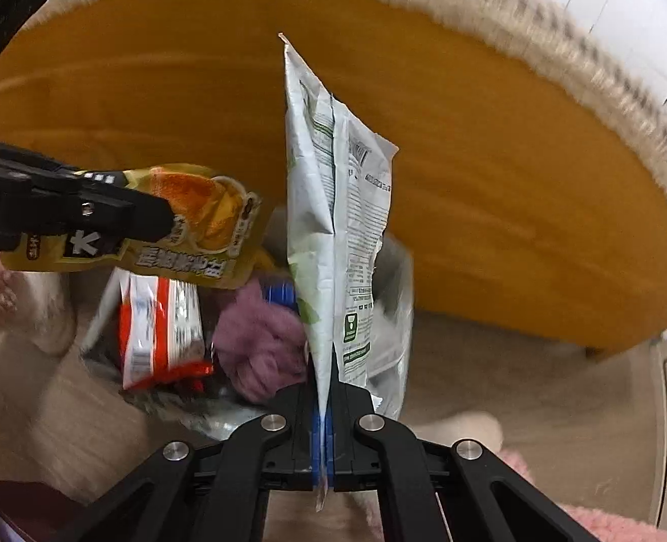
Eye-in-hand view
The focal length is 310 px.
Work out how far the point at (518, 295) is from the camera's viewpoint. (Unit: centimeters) 37.3
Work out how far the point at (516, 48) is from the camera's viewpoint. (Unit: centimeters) 13.2
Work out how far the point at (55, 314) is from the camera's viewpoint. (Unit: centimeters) 27.7
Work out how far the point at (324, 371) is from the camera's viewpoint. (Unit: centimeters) 8.3
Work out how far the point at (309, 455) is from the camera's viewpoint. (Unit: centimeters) 6.6
